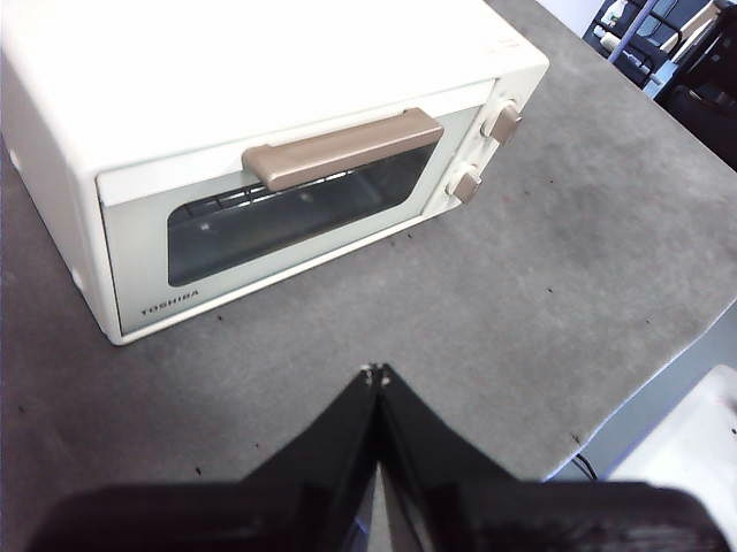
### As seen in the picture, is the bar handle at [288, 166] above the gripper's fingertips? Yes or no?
yes

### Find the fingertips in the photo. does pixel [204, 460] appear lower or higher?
lower

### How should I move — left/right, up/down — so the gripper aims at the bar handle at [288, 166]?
left 4.8 centimetres, then up 2.8 centimetres

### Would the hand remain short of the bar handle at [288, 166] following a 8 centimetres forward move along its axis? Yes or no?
yes

